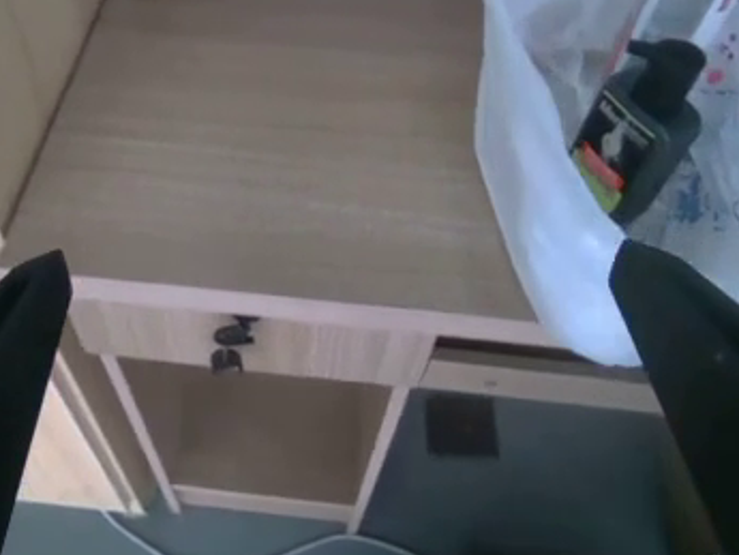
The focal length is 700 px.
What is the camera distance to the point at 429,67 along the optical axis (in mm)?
646

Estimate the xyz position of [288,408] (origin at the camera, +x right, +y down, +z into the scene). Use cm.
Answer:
(-12.7, 20.2, 107.9)

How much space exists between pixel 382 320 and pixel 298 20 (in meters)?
0.323

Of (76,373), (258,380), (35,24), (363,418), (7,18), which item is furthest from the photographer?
(258,380)

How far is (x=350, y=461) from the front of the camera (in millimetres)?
1047

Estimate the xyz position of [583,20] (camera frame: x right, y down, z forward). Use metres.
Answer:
(0.180, -0.220, 0.649)

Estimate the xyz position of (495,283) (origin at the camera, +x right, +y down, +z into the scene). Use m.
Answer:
(0.086, 0.006, 0.517)

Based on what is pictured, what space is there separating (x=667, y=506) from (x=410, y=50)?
0.896 m

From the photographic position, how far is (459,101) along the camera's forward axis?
624 millimetres

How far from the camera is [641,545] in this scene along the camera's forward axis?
116.3 cm

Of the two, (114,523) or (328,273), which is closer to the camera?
(328,273)

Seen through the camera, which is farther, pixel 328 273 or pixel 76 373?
pixel 76 373

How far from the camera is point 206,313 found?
1.709ft

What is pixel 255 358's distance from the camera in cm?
58.3

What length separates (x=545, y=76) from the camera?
641mm

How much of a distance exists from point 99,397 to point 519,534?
0.710 meters

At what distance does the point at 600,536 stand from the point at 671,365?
1156mm

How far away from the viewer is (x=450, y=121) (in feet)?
2.001

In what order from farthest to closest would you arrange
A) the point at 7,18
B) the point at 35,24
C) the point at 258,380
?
1. the point at 258,380
2. the point at 35,24
3. the point at 7,18

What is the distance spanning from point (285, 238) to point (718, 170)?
0.308 meters

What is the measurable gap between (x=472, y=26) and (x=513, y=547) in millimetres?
799

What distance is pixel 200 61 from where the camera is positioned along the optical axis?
0.617 metres

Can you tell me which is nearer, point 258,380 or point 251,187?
point 251,187
